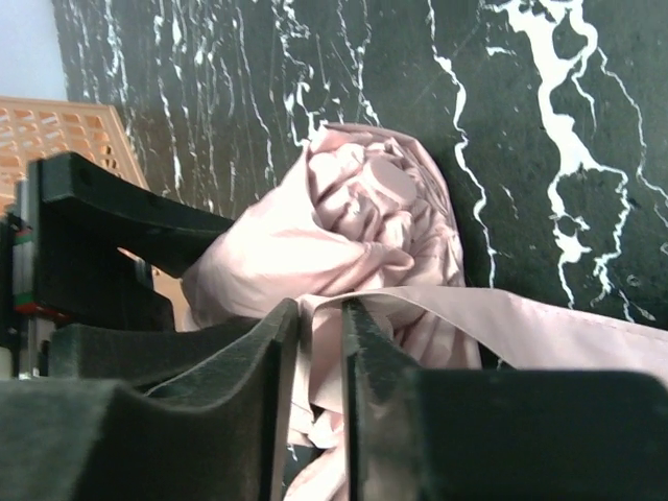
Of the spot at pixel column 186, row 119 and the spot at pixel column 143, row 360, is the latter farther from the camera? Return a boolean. false
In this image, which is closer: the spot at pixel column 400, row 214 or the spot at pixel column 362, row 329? the spot at pixel column 362, row 329
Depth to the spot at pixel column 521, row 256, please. around 159 millimeters
